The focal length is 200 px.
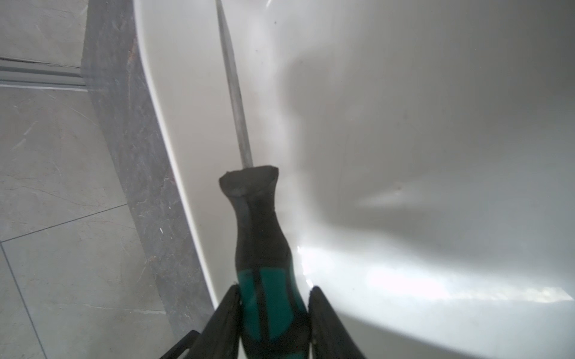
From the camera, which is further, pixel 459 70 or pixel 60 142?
pixel 60 142

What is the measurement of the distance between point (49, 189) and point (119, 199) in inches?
4.42

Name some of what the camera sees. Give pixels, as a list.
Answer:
- screwdriver (263,249)

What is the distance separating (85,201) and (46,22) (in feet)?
1.012

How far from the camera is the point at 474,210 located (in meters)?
0.081

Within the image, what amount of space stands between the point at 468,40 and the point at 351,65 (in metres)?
0.040

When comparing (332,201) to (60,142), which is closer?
(332,201)

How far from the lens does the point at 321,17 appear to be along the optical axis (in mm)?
95

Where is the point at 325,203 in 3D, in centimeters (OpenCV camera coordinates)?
(2.7, 1.4, 12.2)

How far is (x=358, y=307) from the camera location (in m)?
0.128

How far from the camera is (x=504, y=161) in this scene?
0.238 ft

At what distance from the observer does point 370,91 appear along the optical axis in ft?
0.300

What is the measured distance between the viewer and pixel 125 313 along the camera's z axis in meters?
0.462

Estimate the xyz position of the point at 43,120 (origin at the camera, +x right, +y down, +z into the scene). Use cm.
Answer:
(-47.4, -11.0, 40.1)

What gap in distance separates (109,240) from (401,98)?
59.8 cm

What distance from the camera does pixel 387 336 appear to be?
0.392ft

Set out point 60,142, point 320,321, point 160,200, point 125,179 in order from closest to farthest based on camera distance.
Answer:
point 320,321 → point 160,200 → point 125,179 → point 60,142

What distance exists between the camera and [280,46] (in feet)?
0.364
